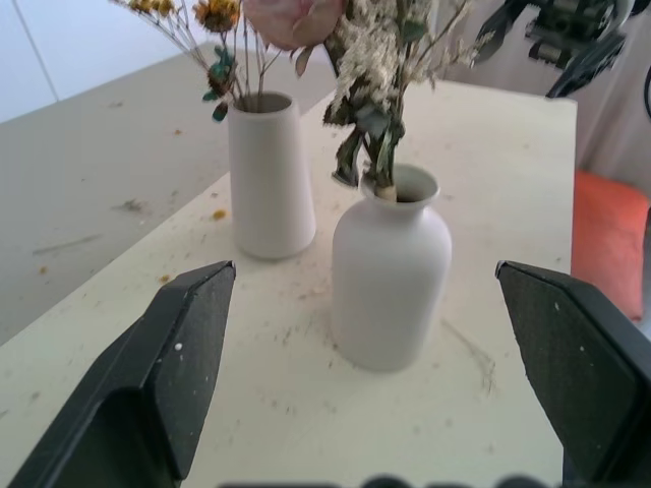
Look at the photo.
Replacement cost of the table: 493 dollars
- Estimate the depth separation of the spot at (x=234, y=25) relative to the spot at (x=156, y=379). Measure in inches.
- 10 inches
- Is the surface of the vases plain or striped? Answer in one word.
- Plain
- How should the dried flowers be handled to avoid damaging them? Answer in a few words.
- Gently, without crushing them
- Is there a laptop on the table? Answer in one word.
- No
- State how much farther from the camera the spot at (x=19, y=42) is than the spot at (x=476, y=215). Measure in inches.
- 6 inches
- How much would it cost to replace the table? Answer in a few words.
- 493 dollars
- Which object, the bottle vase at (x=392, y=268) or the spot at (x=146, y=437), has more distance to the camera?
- The bottle vase at (x=392, y=268)
